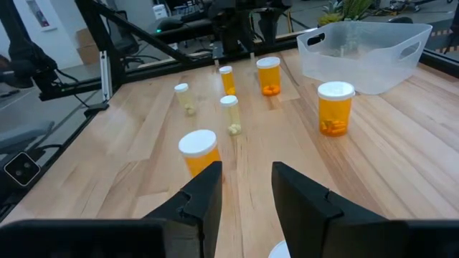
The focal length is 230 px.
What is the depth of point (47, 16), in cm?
370.8
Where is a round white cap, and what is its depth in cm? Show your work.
Pixel: (198, 142)
Opposite edges: (178, 143), (216, 143)
Size in pixels = 216 - 178 = 38 px
True size ≈ 4.5 cm
Depth = focal length × true size / size in pixels = 230 × 4.5 / 38 = 27.2 cm
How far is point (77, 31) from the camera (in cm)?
400.7
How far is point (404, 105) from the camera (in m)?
0.36
